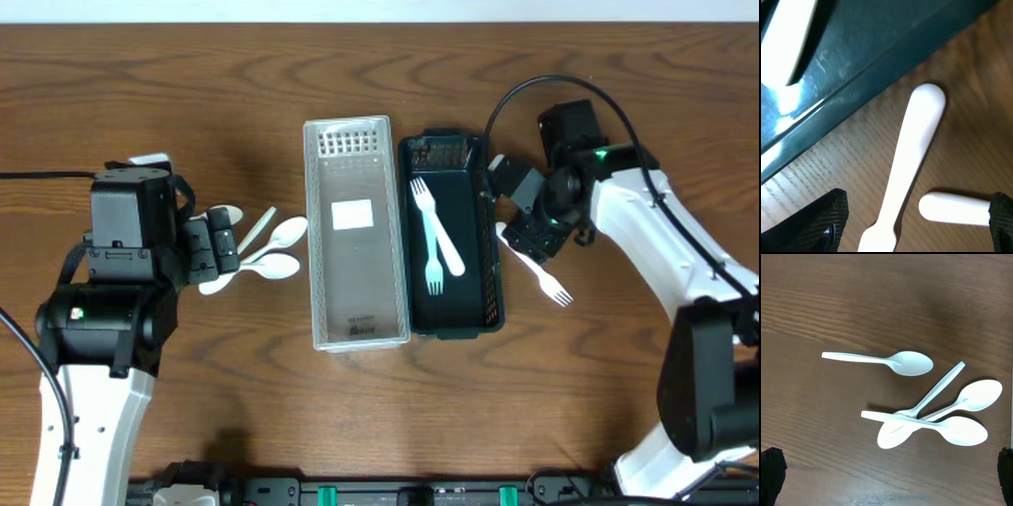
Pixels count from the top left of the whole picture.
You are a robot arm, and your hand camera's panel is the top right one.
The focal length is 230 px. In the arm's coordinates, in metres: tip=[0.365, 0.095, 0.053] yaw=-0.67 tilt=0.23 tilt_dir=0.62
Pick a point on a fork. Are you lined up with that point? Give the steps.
Fork: pixel (909, 150)
Where the gripper would land: (911, 155)
Error right in the image ≈ -0.002 m
Error up in the image ≈ 0.004 m
Image right, in the arm's axes = (cos(yaw), sin(yaw)) = (cos(-0.67), sin(-0.67)) = (0.784, -0.621)
Image up, in the arm's axes = (-sin(yaw), cos(yaw)) = (0.621, 0.784)
Move = error right × image right + error up × image up = -0.002 × (0.784, -0.621) + 0.004 × (0.621, 0.784) = (0.001, 0.004) m
New position = tip + move = (0.365, 0.095) + (0.001, 0.004) = (0.366, 0.099) m
Length of the move = √(0.001² + 0.004²) = 0.004 m
Lined up (within 0.02 m)? 0.004 < 0.02, so yes
